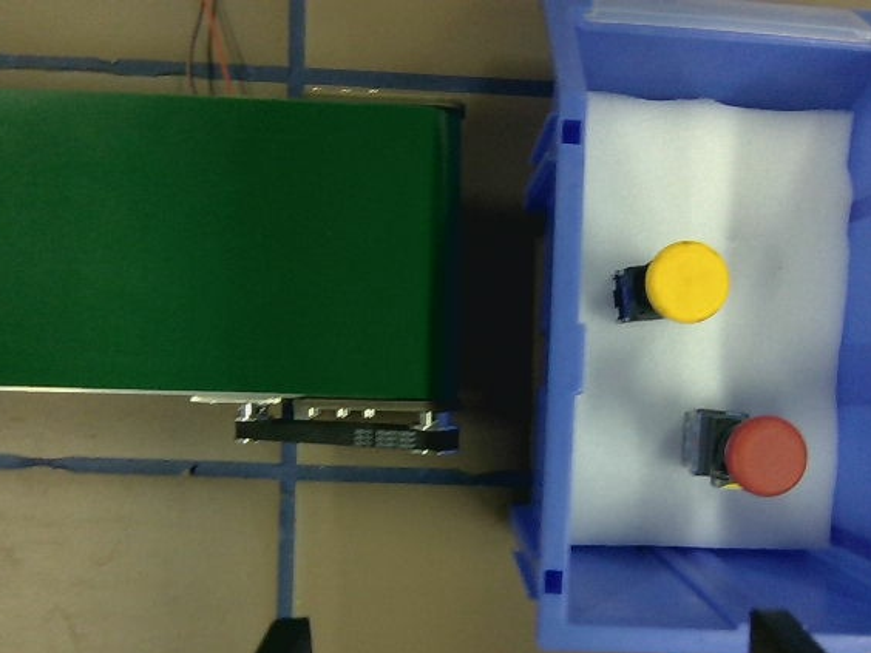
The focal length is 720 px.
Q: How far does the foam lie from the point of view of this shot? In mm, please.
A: 410 mm
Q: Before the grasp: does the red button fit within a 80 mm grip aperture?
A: Yes
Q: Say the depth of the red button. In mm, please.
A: 333 mm
